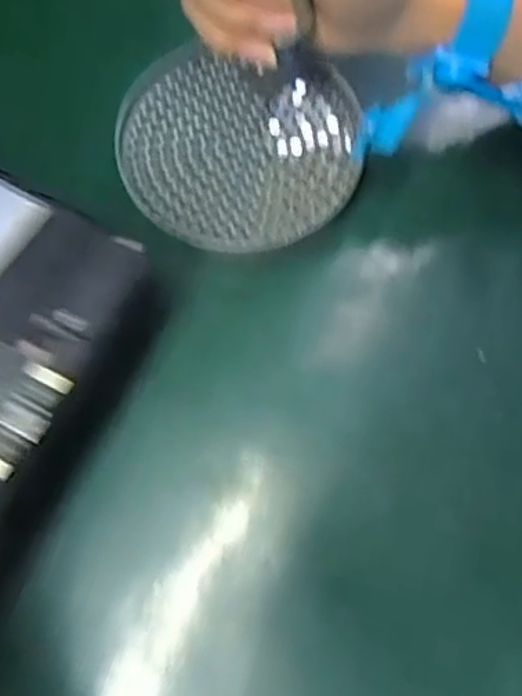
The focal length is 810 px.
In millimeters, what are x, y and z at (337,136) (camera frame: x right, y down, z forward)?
(36, -101, 369)

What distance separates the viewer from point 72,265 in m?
0.29

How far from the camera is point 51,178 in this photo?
3.249 ft

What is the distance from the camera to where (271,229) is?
0.36 m

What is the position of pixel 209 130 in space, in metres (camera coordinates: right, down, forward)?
(-0.025, -0.105, 0.376)

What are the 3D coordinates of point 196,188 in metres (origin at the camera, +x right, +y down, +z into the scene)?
(-0.030, -0.075, 0.367)

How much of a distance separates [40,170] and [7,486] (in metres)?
0.80

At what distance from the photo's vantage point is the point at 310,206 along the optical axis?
0.36 m

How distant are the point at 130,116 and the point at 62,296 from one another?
0.14 m

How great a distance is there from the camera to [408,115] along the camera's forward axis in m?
0.32

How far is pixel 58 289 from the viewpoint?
0.28 meters

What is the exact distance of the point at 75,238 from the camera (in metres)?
0.29

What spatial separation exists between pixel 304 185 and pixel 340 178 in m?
0.02

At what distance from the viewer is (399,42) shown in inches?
11.65

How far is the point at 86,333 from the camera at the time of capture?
27.8 centimetres
